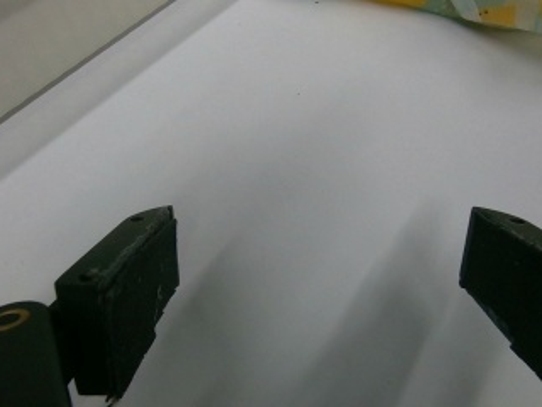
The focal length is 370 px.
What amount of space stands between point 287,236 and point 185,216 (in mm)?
35

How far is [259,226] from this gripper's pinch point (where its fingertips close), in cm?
2.2

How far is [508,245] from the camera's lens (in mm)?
75

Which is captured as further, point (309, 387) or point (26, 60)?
point (26, 60)

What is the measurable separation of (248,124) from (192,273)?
5.9 centimetres

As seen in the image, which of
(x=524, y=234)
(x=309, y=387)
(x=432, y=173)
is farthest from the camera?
(x=432, y=173)

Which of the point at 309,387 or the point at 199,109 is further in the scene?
the point at 199,109

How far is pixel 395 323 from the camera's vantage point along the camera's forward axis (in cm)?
11.0

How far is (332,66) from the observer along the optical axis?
0.497 feet

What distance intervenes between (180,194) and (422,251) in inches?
3.31

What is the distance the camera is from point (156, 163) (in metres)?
0.133

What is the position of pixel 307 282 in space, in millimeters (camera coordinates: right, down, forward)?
(12, 25, 115)

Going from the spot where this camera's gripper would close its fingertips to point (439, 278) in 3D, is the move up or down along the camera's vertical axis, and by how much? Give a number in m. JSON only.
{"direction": "down", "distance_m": 0.018}

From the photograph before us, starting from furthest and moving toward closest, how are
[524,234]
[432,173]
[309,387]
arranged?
[432,173], [309,387], [524,234]

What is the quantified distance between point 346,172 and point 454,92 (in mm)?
61

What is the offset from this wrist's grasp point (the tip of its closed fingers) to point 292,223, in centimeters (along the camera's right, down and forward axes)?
(-0.8, 0.0, 1.2)

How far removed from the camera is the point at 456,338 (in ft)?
0.354

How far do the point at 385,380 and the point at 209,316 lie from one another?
0.180 feet

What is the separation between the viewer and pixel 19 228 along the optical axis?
124 millimetres

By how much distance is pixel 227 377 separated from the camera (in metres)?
0.105

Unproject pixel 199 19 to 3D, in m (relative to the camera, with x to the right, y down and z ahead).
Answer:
(-0.032, -0.081, 0.163)

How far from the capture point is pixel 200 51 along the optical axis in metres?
0.155

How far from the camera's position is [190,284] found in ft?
0.379

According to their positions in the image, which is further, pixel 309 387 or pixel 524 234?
pixel 309 387

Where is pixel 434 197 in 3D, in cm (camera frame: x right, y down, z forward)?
(5.8, -0.2, 12.7)

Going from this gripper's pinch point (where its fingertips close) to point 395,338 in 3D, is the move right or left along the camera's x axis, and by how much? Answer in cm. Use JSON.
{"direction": "right", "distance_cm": 2.2}
